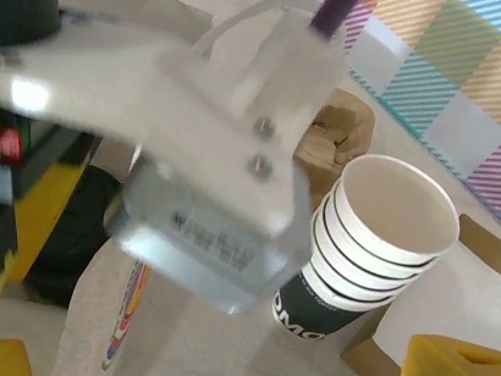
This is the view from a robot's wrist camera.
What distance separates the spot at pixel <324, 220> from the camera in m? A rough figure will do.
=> 0.36 m
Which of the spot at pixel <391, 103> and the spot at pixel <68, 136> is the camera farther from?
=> The spot at pixel <391, 103>
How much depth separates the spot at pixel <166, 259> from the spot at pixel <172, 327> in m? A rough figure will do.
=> 0.32 m
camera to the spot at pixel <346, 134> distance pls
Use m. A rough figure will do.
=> 0.59 m
